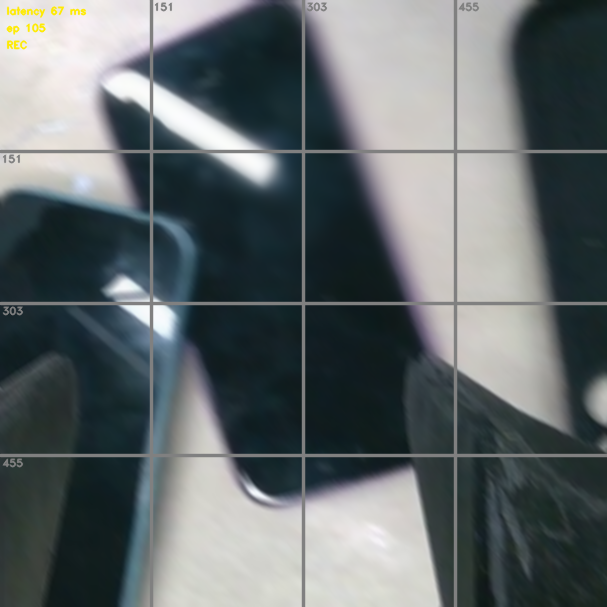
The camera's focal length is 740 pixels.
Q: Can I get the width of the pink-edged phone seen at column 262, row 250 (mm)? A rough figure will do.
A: about 58 mm
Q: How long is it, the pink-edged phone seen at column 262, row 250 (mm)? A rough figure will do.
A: about 144 mm
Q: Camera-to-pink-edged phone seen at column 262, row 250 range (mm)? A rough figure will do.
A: about 223 mm
